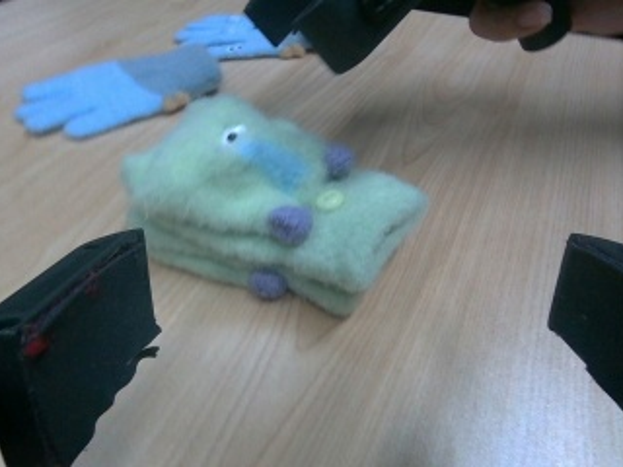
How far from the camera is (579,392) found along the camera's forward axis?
0.148 meters

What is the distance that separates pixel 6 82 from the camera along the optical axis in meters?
0.320

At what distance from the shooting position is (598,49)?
1.153 ft

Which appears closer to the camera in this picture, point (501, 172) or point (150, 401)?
point (150, 401)

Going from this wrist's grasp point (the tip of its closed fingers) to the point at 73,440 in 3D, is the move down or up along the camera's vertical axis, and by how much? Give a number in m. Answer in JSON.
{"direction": "down", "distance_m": 0.025}

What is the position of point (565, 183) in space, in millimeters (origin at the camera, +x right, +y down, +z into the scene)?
(138, -27, 228)

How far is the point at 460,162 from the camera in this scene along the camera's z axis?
0.242 m

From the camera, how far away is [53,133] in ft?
0.879

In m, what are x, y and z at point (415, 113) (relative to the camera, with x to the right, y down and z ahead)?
(0.069, -0.079, 0.280)

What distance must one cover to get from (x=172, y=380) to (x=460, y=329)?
111 mm

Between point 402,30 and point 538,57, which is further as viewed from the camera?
point 402,30

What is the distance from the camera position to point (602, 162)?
0.791ft

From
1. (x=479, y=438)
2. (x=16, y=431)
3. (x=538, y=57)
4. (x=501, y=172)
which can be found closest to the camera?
(x=16, y=431)

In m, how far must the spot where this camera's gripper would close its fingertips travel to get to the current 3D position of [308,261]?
0.050

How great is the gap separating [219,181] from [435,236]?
0.342 feet

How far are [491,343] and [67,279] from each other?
5.81 inches

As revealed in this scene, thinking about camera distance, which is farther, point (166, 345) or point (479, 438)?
point (166, 345)

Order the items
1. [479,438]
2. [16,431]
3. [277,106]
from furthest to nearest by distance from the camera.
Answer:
[277,106] > [479,438] > [16,431]

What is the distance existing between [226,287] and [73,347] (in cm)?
11.7

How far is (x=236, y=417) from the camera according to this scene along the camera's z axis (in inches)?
5.65

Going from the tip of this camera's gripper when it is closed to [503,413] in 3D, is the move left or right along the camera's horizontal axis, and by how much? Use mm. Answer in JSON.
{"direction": "right", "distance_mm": 56}

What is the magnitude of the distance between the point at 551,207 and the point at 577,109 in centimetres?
11.2

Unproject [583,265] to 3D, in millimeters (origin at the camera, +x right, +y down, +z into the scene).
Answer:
(54, 6, 83)

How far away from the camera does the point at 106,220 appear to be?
0.693 ft

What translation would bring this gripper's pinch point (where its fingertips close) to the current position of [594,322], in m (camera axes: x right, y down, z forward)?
(0.045, 0.010, -0.032)

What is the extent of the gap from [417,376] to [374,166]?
12.5cm

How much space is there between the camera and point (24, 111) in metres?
0.275
